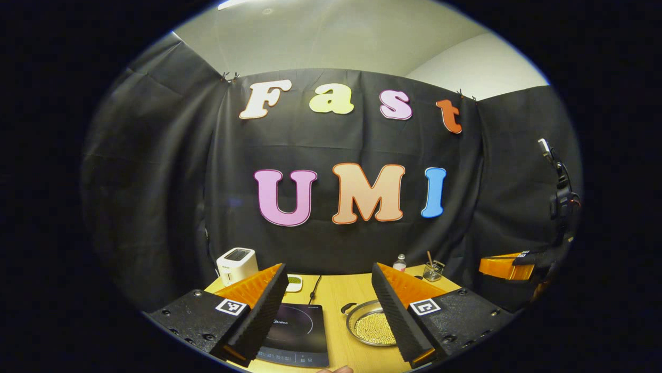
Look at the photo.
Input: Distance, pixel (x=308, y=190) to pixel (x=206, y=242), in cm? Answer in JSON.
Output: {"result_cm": 65.5}
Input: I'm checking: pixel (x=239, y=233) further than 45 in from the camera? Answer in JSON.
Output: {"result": false}
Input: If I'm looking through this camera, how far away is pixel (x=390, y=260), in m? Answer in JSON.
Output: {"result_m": 0.740}
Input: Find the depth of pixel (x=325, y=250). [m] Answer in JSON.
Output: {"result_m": 0.726}
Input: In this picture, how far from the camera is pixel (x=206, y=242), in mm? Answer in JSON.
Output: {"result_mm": 687}
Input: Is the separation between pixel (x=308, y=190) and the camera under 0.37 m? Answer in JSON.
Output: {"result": false}
